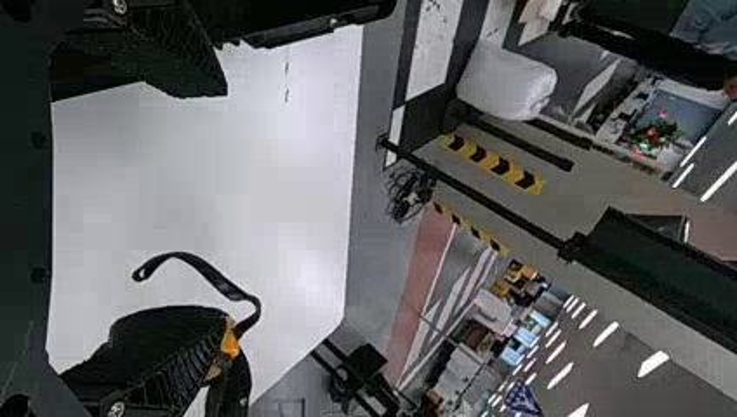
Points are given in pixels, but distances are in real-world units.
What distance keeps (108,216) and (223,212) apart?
145 millimetres

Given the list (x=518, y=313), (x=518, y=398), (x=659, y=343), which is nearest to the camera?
(x=659, y=343)

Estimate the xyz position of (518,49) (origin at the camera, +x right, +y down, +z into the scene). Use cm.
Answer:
(127.3, -133.7, 317.8)

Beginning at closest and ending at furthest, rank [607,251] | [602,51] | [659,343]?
[607,251], [659,343], [602,51]

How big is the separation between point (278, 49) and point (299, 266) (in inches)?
17.22

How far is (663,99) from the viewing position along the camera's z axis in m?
9.509

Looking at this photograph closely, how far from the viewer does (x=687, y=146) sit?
9.286 m

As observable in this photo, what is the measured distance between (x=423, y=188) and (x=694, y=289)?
1.772m

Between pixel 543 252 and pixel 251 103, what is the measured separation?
8.773ft

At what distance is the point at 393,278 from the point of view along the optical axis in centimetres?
380.4

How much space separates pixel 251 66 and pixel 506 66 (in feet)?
7.367

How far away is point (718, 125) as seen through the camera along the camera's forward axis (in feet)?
28.735

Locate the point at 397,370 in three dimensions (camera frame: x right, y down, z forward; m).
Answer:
(0.488, 2.819, 6.444)

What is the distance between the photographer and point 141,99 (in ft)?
1.189

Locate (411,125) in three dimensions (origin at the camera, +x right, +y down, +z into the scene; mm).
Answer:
(265, -506, 2358)

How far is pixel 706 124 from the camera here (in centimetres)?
902.3

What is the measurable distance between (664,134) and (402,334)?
28.223ft

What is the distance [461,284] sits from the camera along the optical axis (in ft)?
22.702

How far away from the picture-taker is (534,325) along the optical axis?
10.515m

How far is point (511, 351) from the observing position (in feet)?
34.068

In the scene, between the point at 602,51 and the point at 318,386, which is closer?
the point at 318,386

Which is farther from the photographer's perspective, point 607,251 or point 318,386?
point 318,386

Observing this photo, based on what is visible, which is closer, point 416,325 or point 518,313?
point 416,325
